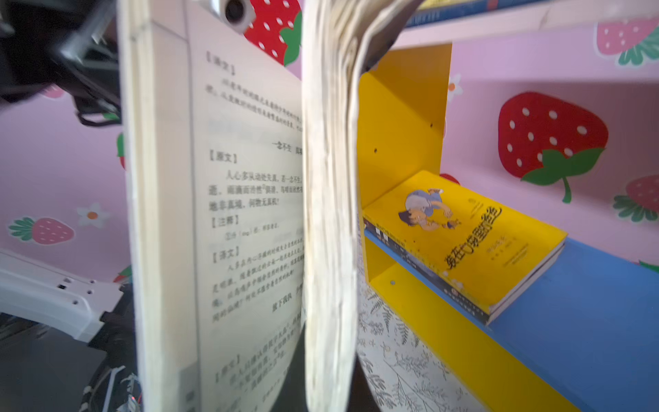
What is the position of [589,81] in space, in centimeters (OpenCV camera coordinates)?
(44.2, -18.8, 38.6)

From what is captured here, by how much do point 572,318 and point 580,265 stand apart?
0.083 metres

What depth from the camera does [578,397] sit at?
0.193m

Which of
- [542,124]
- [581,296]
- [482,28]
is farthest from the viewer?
[542,124]

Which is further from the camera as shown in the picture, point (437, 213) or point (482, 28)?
point (437, 213)

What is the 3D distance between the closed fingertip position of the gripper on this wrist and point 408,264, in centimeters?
26.5

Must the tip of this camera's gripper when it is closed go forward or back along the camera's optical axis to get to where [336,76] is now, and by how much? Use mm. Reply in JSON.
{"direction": "back", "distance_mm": 27}

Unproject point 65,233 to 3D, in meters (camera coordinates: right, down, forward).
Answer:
(-0.604, 0.071, 0.536)

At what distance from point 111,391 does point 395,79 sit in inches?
24.94

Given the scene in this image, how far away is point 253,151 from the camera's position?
0.287ft

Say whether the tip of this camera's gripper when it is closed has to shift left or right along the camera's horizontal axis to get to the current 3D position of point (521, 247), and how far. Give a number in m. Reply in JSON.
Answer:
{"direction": "right", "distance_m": 0.227}

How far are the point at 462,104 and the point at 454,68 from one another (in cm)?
8.3

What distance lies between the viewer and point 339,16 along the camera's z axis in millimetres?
66

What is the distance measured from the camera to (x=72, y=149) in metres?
0.492

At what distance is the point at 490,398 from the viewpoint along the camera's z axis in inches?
11.88

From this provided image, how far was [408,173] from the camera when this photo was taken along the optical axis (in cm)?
41.6

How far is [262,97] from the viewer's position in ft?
0.299

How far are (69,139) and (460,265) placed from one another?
75.2 cm

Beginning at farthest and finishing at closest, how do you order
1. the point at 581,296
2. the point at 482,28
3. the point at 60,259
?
1. the point at 60,259
2. the point at 581,296
3. the point at 482,28

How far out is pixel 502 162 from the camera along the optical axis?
54.5 centimetres

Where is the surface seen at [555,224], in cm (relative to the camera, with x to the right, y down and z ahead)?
(49.3, 4.6, 49.4)

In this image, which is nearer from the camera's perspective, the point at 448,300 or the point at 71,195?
the point at 448,300

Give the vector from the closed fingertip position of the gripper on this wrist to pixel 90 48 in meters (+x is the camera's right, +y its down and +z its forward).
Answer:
(-0.134, -0.133, 0.038)

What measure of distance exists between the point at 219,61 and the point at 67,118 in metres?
0.642

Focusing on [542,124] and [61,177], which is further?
[61,177]

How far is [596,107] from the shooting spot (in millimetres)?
390

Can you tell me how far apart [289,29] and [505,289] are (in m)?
0.700
